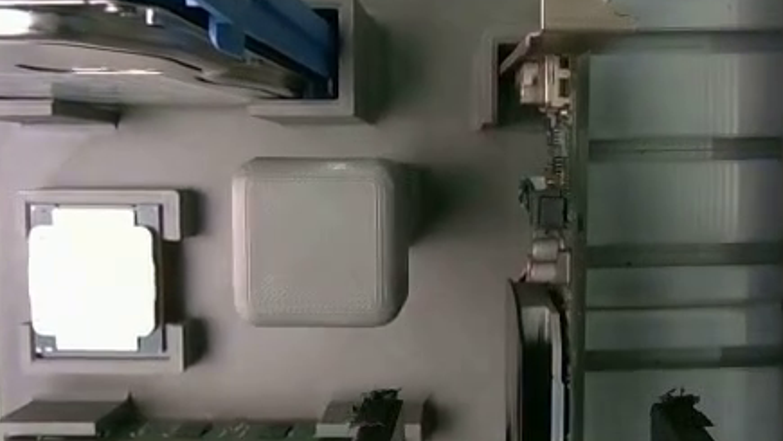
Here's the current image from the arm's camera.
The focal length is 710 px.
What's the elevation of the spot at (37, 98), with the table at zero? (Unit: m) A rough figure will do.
Its height is 0.05 meters.

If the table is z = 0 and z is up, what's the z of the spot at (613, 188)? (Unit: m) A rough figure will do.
It's 0.00 meters up.

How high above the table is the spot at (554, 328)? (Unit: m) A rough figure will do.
Its height is 0.08 meters.

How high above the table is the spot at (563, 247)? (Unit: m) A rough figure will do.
Its height is 0.08 meters.

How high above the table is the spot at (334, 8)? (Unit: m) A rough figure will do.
It's 0.04 meters up.

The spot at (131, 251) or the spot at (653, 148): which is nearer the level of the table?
It's the spot at (653, 148).

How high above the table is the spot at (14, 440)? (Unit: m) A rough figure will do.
Its height is 0.03 meters.

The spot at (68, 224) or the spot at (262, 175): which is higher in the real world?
It's the spot at (262, 175).

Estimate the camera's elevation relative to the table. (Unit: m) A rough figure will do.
It's 0.26 meters up.

